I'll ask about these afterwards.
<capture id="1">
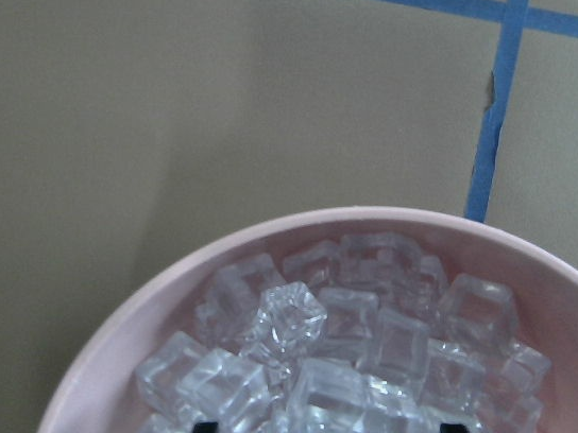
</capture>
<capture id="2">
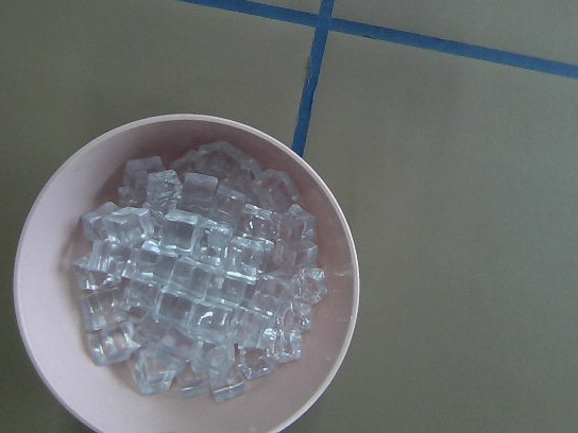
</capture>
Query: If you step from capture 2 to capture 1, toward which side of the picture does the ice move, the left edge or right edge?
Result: right edge
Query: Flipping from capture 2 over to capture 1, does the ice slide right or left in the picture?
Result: right
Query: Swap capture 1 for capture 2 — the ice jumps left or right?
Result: left
